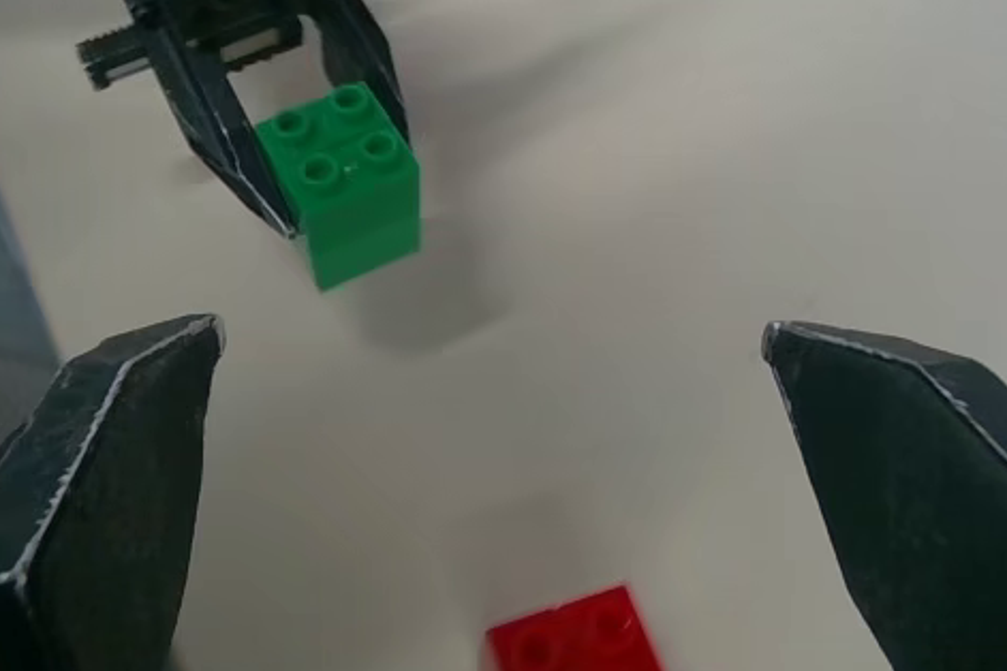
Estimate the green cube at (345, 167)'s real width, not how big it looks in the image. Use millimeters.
33 millimeters
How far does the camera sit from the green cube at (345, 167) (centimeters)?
20.8 centimeters
